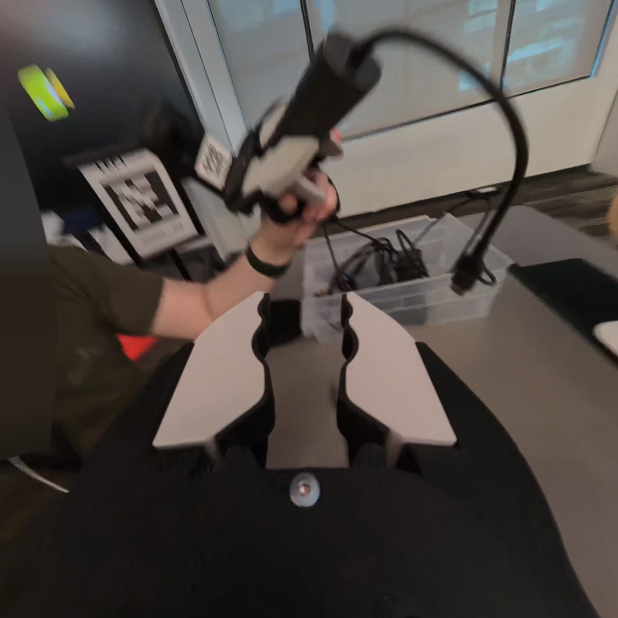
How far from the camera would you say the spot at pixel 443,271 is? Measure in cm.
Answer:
51.6
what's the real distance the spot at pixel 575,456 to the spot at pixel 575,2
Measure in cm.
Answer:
344.9
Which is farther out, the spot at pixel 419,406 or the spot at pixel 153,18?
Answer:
spot at pixel 153,18
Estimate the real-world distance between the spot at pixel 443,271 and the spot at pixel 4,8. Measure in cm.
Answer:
182.2
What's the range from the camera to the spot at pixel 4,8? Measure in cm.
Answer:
97.5
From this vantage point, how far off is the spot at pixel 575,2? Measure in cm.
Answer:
194.4
